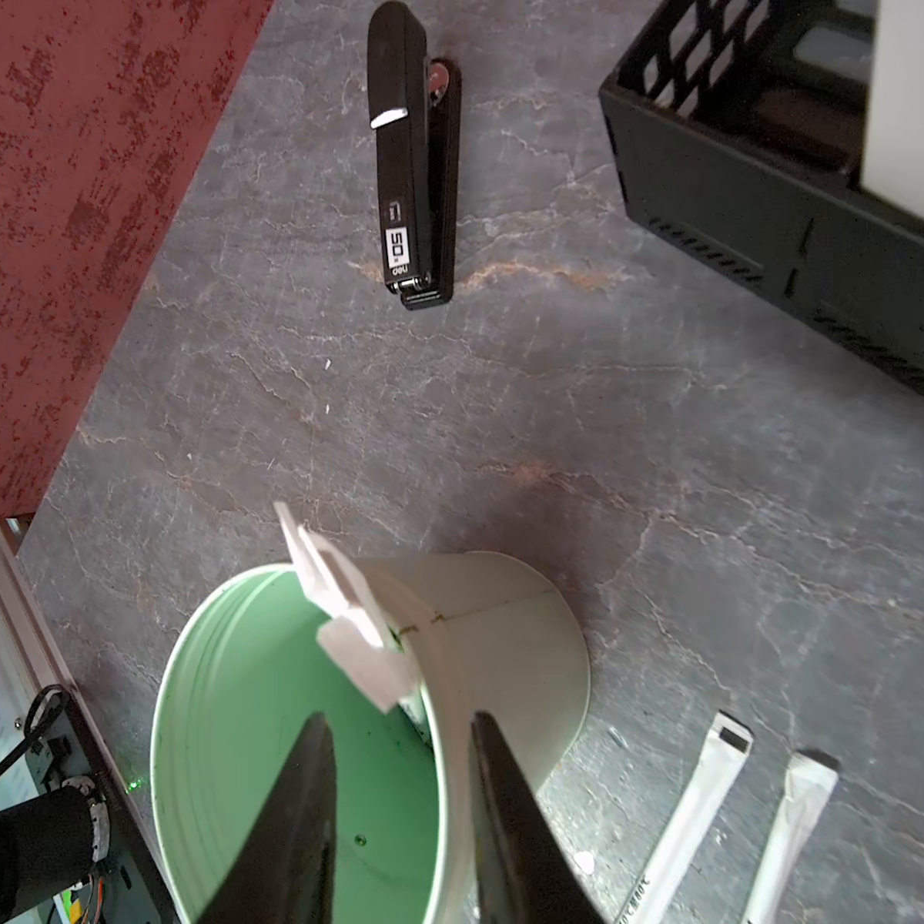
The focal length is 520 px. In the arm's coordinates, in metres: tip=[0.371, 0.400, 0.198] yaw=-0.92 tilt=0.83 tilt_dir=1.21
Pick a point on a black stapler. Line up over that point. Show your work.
Black stapler: pixel (411, 85)
Where the gripper would land: (597, 641)
Error right in the picture ≈ -0.068 m
Error up in the picture ≈ 0.273 m
Picture right, in the arm's axes = (cos(yaw), sin(yaw)) = (cos(-0.92), sin(-0.92)) = (0.606, -0.796)
Picture up, in the arm's axes = (-sin(yaw), cos(yaw)) = (0.796, 0.606)
Move = error right × picture right + error up × picture up = -0.068 × (0.606, -0.796) + 0.273 × (0.796, 0.606) = (0.176, 0.220) m
Target = tip + move = (0.371, 0.400) + (0.176, 0.220) = (0.547, 0.620) m
Length of the move = √(0.176² + 0.220²) = 0.282 m
Lined up before moving (within 0.02 m)? 0.282 ≥ 0.02, so no
